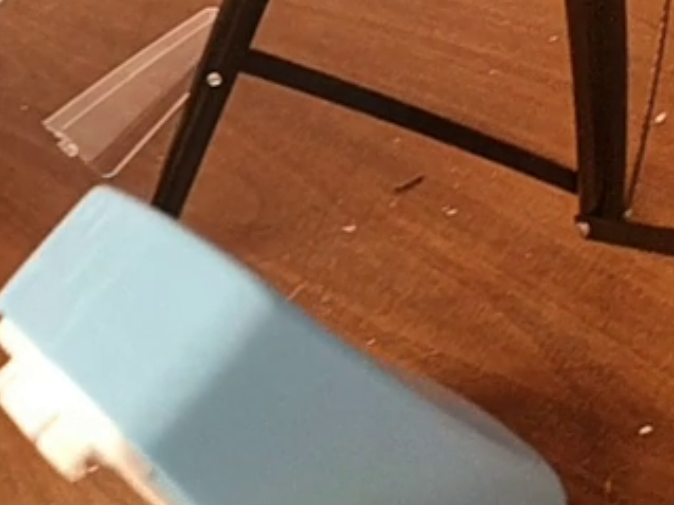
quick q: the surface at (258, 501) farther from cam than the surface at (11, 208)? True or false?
false
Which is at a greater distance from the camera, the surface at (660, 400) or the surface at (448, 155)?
the surface at (448, 155)
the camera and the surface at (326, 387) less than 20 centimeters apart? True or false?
true
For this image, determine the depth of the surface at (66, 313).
approx. 8.7 centimeters
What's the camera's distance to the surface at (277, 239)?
approx. 34.4 centimeters
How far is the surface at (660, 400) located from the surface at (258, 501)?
approx. 20.8 centimeters
